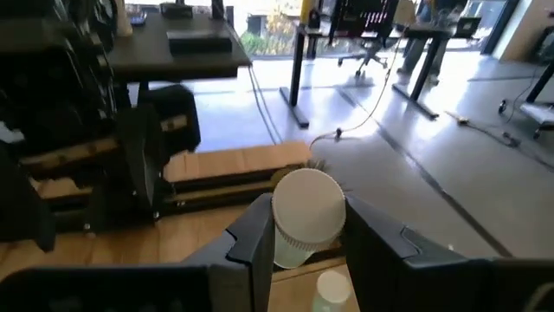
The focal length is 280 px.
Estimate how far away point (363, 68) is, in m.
3.629
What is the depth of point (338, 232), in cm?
9.1
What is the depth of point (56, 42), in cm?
18.3
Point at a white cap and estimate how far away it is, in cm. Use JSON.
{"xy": [308, 203], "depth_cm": 9.4}
